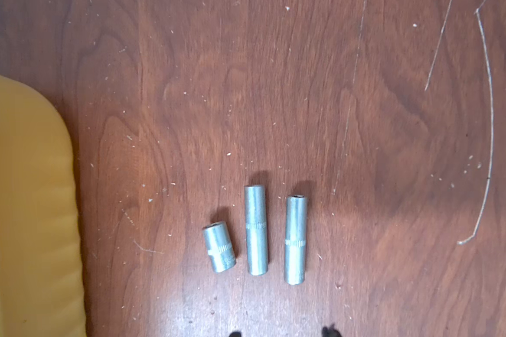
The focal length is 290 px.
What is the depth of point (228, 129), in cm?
16.6
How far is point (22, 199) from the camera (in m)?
0.136
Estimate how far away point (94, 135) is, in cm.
17.5
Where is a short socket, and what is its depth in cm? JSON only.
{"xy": [215, 232], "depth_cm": 16.0}
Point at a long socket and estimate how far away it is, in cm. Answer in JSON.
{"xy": [296, 201], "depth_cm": 15.5}
